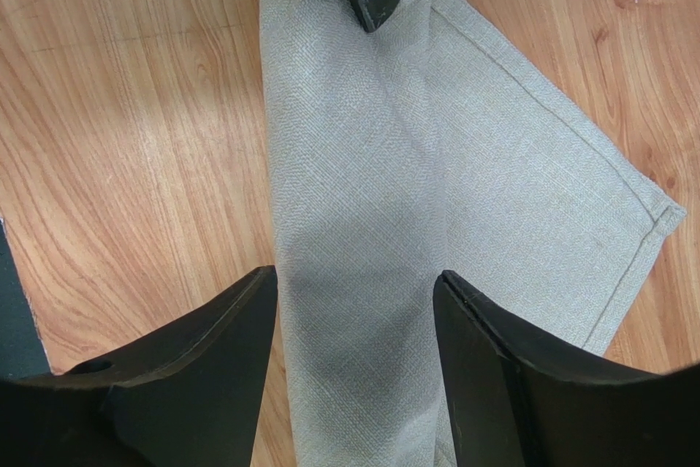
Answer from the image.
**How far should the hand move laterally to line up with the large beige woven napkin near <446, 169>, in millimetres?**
Lining my fingers up with the large beige woven napkin near <446, 169> takes a sideways move of 39 millimetres right.

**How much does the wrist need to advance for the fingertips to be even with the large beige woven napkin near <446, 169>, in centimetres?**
The forward distance from the fingertips along the gripper's pointing direction to the large beige woven napkin near <446, 169> is 6.5 centimetres.

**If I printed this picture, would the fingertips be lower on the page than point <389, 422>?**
No.

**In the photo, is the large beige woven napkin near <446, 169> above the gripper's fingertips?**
Yes.

